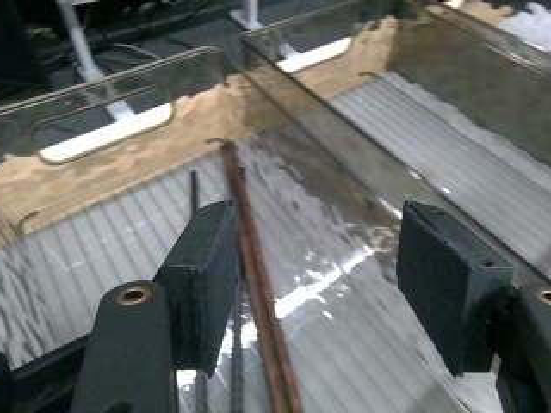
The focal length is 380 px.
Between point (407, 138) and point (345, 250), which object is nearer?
point (345, 250)

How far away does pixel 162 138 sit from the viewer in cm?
25.6

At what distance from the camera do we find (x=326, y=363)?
7.60 inches

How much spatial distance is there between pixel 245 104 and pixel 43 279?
0.514ft

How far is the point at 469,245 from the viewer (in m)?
0.077

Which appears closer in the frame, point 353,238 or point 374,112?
point 353,238

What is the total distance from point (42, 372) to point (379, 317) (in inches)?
7.02

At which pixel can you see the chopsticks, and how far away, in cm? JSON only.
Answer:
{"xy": [259, 284], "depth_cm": 21.5}

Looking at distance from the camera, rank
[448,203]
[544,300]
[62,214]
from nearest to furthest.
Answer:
[544,300] < [448,203] < [62,214]

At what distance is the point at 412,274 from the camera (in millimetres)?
93

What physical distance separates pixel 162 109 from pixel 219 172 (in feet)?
0.187

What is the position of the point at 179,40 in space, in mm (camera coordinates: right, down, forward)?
(-408, -712, 1607)

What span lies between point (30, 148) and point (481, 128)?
0.323 meters

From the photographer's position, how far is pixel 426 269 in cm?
8.6

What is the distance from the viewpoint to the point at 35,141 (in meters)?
0.210

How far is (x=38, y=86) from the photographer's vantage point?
1.200 meters

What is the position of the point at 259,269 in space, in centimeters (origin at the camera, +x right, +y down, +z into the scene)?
(-0.9, 3.7, 21.8)

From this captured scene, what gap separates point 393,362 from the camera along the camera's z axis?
19.4 cm
